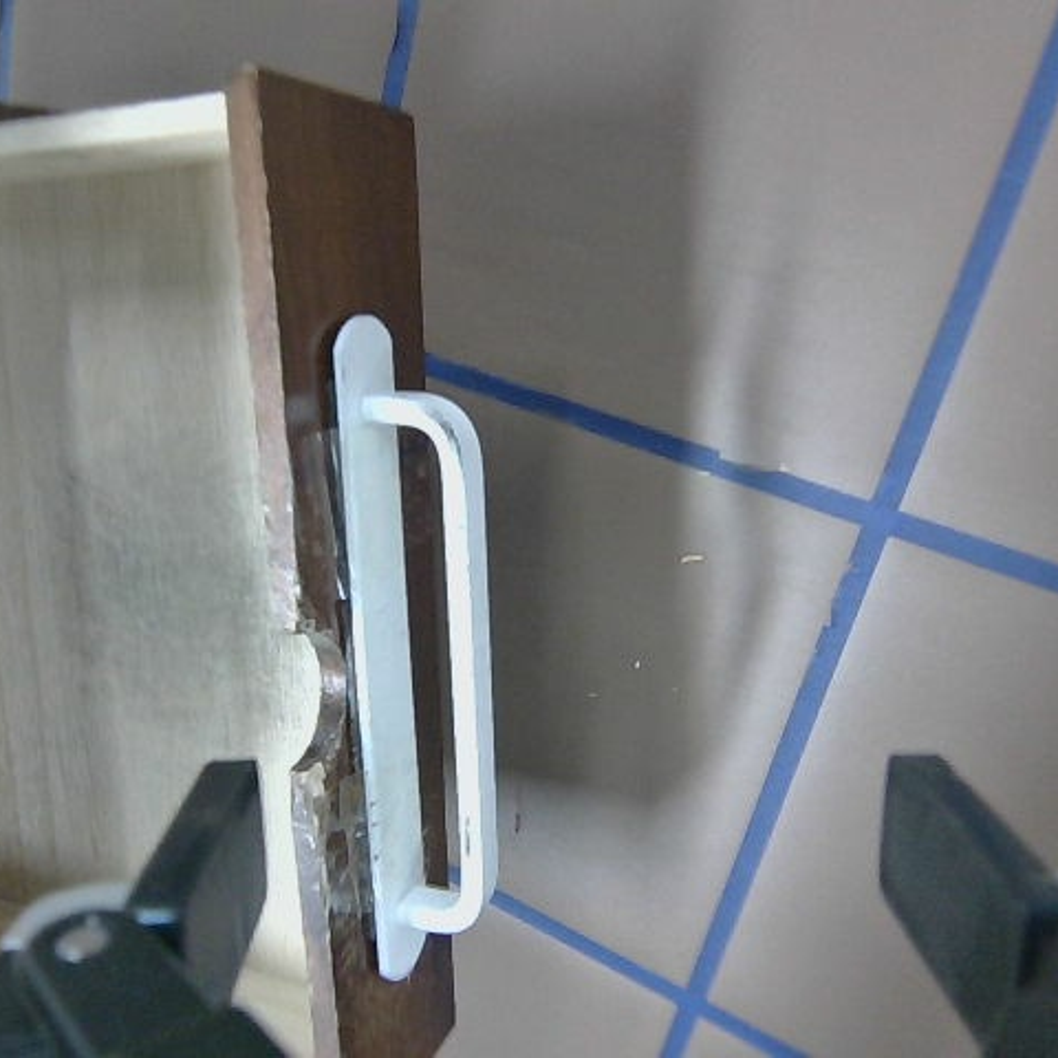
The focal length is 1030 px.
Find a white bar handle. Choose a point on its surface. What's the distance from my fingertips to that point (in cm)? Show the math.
Where the fingertips would meet: pixel (569, 775), depth: about 15.9 cm
White bar handle: pixel (413, 909), depth: about 32.2 cm
Forward = object depth - fingertip depth = 32.2 - 15.9 = 16.3 cm
Right of the fingertips: about -3.7 cm
Down from the fingertips: about 8.1 cm
Total distance = sqrt(forward^2 + right^2 + down^2) = sqrt(16.3^2 + (-3.7)^2 + 8.1^2) = 18.6 cm
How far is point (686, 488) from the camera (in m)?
0.408
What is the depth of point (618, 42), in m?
0.383
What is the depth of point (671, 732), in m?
0.435
